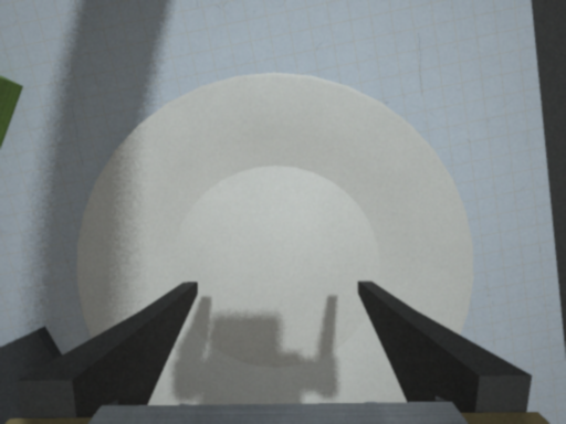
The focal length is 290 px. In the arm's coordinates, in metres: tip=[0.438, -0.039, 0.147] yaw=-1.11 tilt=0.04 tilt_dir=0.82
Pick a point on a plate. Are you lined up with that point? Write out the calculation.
Plate: pixel (274, 239)
Spot straight below the gripper: (279, 255)
Offset right in the picture ≈ -0.003 m
Offset up in the picture ≈ 0.012 m
Picture right, in the arm's axes = (cos(yaw), sin(yaw)) = (cos(-1.11), sin(-1.11)) = (0.445, -0.896)
Picture up, in the arm's axes = (-sin(yaw), cos(yaw)) = (0.896, 0.445)
Move = offset right * picture right + offset up * picture up = -0.003 * (0.445, -0.896) + 0.012 * (0.896, 0.445) = (0.009, 0.008) m
Goal = tip + move = (0.438, -0.039) + (0.009, 0.008) = (0.447, -0.031) m
Length of the move = sqrt(0.009^2 + 0.008^2) = 0.012 m
Lined up (within 0.02 m)? 0.012 < 0.02, so yes
